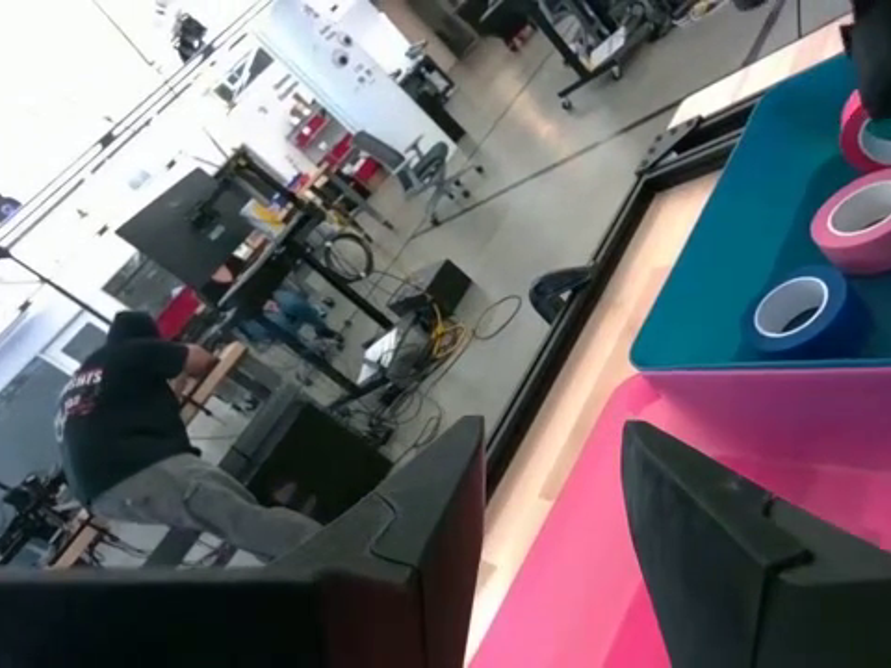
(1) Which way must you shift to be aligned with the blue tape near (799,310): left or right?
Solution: right
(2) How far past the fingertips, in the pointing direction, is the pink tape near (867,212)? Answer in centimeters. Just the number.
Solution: 25.0
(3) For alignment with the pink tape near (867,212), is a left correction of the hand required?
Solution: No
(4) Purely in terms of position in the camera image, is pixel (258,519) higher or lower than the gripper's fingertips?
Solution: Lower
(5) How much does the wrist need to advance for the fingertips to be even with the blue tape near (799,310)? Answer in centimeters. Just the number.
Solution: 22.7
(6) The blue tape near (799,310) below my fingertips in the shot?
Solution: No
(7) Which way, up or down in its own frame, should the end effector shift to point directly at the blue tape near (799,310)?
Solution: down
